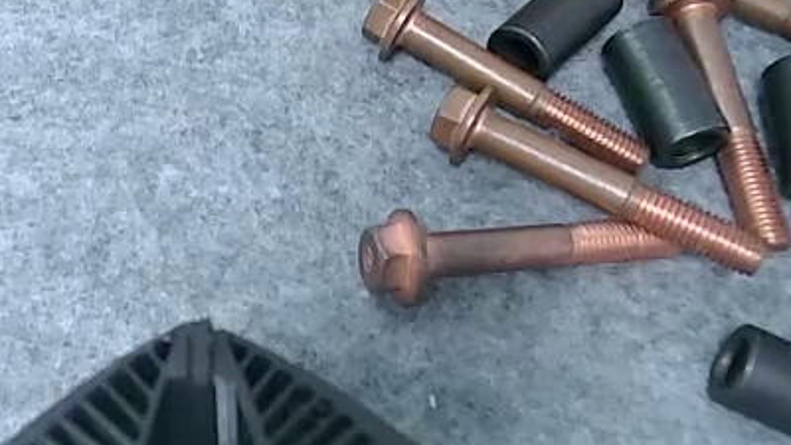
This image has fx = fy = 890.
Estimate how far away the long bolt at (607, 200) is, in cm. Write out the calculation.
Actual size ≈ 6.9 cm
Endpoints: (439, 108), (718, 262)
Size in the image = √((718 - 439)² + (262 - 108)²) = 319 px
Distance = focal length × actual size / size in the image = 890 × 6.9 / 319 = 19.3 cm
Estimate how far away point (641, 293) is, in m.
0.200
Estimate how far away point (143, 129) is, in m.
0.212
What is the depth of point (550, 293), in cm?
19.9
